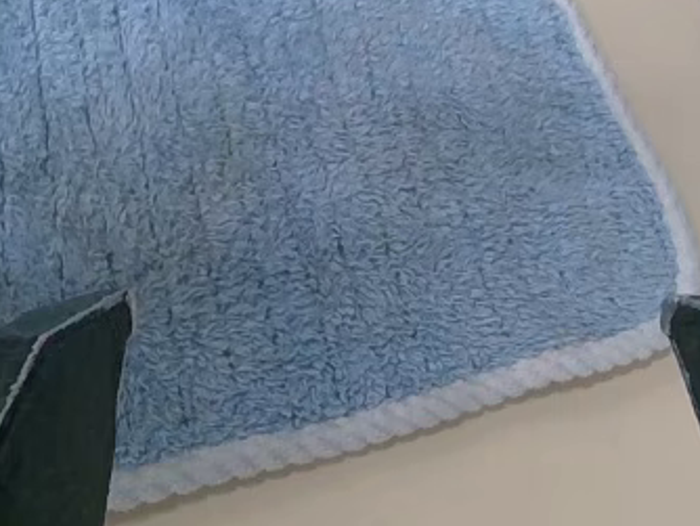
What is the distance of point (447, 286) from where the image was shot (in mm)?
215

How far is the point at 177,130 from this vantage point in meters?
0.21

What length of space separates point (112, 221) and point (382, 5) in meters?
0.11

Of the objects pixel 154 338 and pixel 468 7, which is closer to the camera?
pixel 154 338

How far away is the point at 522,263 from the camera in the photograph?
0.22m

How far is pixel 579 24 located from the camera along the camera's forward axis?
268 millimetres

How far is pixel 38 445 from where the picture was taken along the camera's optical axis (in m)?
0.07

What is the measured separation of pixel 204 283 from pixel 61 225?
0.119 ft

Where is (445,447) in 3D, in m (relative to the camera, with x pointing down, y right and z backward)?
(0.044, 0.023, -0.199)

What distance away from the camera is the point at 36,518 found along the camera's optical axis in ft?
0.23

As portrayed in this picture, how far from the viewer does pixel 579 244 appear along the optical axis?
233 mm

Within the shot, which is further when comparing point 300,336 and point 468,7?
point 468,7

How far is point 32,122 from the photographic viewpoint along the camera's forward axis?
0.20 m

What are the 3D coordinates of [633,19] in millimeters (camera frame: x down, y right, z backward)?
(-82, 96, -278)

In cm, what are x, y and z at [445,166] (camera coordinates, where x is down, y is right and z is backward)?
(-2.7, 2.6, -22.9)

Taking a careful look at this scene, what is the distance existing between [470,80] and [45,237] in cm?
12.8

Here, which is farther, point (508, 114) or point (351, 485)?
point (508, 114)

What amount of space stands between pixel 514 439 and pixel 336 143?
88 millimetres

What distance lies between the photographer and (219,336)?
0.19m

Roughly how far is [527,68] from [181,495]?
16.0 centimetres
